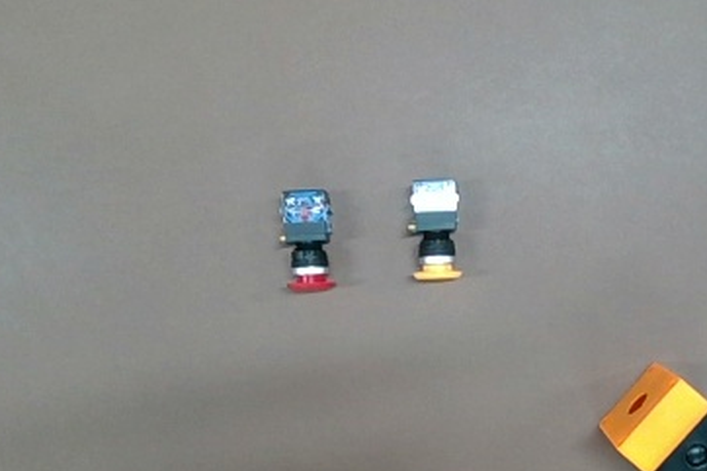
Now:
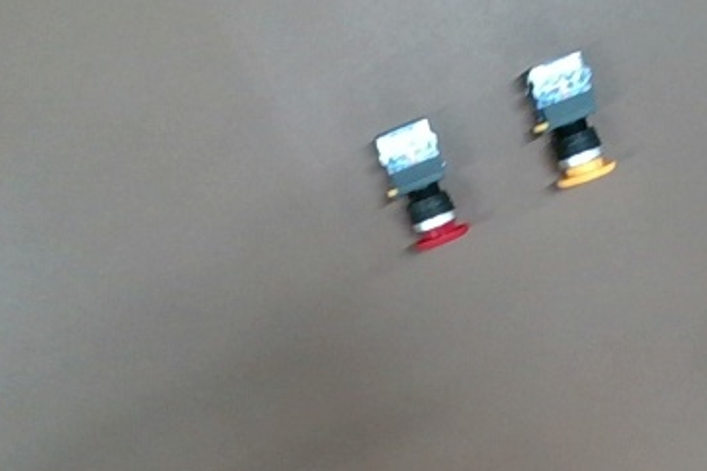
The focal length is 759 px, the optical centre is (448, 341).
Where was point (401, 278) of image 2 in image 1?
[273, 308]
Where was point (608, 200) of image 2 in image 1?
[453, 302]
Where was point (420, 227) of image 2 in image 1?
[296, 271]
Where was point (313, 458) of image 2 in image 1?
[156, 430]
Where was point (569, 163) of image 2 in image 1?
[426, 260]
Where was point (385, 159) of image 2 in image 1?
[285, 210]
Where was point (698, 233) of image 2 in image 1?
[519, 353]
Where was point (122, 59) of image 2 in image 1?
[119, 75]
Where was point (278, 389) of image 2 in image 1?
[147, 364]
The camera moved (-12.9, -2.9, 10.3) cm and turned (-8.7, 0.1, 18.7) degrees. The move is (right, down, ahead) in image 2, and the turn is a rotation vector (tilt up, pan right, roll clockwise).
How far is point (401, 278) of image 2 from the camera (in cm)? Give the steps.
Match in image 1: (273, 308)
Lens distortion: small
Corrected for the turn = (273, 308) rotated by (8.7, -0.1, -18.7) degrees = (249, 252)
Disparity in x = 249 - 401 = -152 px
Pixels from centre = 249 - 448 = -199 px
Depth = (focal length * move right - pixels from centre * move ahead) / disparity = (759 * (-12.9) - (-199) * 10.3) / (-152) = (-9791.1 - (-2049.7)) / (-152) = -7741.4 / (-152) = 50.9 cm
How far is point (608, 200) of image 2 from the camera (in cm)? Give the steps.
Match in image 1: (453, 302)
Lens distortion: small
Corrected for the turn = (453, 302) rotated by (8.7, -0.1, -18.7) degrees = (420, 187)
Disparity in x = 420 - 608 = -188 px
Pixels from centre = 420 - 448 = -28 px
Depth = (focal length * move right - pixels from centre * move ahead) / disparity = (759 * (-12.9) - (-28) * 10.3) / (-188) = (-9791.1 - (-288.4)) / (-188) = -9502.7 / (-188) = 50.5 cm
